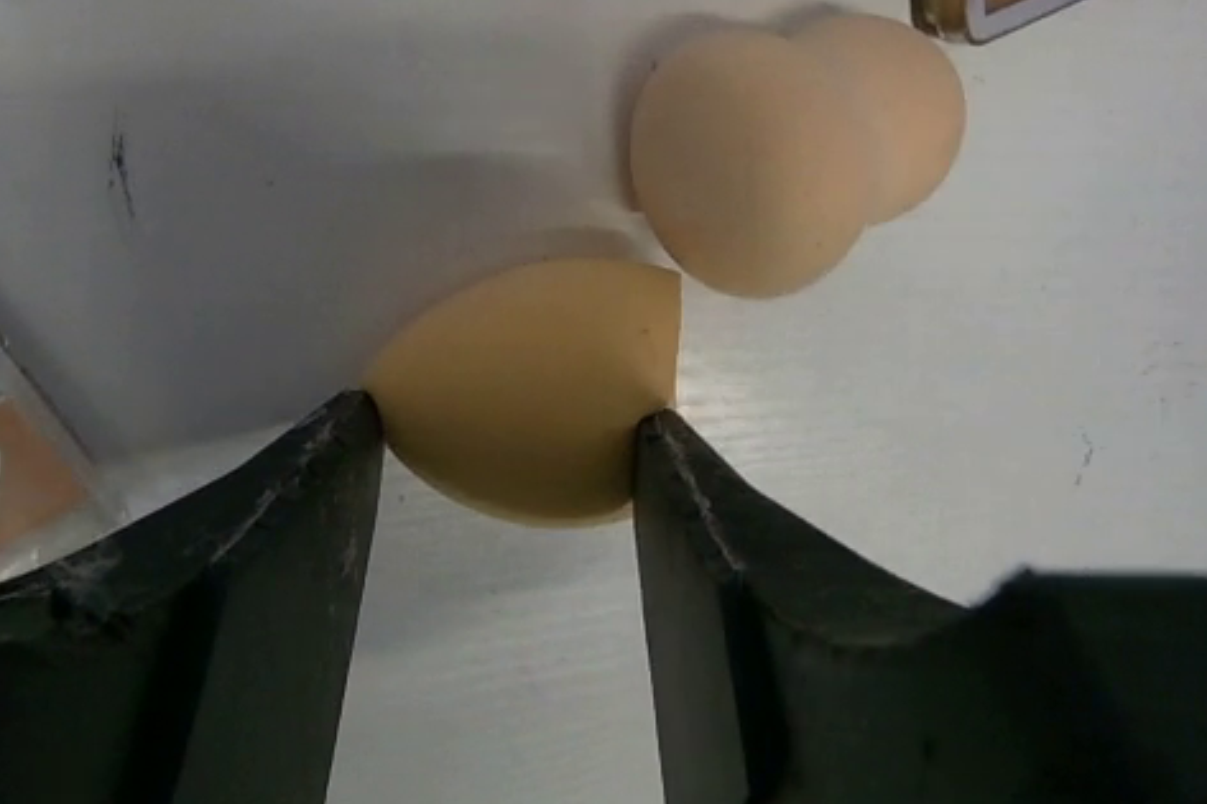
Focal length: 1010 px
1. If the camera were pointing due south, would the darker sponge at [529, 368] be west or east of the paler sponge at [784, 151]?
east
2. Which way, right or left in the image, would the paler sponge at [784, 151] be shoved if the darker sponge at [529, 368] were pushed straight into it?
right
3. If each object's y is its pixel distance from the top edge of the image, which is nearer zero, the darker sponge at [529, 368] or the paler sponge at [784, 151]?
the paler sponge
